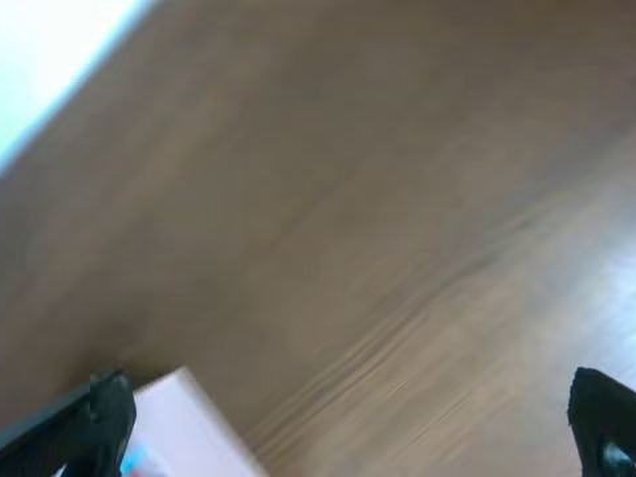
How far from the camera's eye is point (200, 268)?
1.400ft

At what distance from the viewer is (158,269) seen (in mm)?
436

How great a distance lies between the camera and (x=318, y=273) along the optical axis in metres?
0.402

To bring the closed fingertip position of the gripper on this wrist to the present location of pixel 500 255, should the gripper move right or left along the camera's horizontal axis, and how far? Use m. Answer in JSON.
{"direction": "right", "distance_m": 0.155}

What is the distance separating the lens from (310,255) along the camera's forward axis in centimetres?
40.4

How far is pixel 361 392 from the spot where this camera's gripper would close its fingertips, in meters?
0.317

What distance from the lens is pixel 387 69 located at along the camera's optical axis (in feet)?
1.286

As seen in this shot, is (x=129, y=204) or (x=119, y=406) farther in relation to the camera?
(x=129, y=204)

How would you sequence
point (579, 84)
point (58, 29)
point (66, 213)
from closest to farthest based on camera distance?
point (579, 84), point (58, 29), point (66, 213)

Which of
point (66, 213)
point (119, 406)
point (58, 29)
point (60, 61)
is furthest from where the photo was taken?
point (66, 213)

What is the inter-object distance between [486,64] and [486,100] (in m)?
0.032

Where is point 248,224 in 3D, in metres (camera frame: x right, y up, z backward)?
(-0.066, 0.013, -0.417)

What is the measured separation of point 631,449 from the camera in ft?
0.236

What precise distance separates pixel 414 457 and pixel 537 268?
0.200 m

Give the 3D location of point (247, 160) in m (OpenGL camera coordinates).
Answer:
(-0.068, 0.075, -0.419)

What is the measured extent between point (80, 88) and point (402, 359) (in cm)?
42.7

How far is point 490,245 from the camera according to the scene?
0.369 m

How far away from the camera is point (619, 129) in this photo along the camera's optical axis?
349mm

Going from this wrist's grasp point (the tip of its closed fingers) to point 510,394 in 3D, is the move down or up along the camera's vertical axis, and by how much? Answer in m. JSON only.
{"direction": "down", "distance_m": 0.101}

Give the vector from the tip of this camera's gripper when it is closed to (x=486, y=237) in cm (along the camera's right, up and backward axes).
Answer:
(14.4, 3.5, -27.5)

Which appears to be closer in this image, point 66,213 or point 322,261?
point 322,261

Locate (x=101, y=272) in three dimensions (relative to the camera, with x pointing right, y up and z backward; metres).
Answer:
(-0.221, -0.035, -0.450)

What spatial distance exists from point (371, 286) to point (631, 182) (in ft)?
0.780

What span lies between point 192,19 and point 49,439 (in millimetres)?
450

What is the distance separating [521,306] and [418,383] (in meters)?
0.113

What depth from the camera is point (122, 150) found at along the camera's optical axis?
0.448 m

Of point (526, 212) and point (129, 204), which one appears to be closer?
point (526, 212)
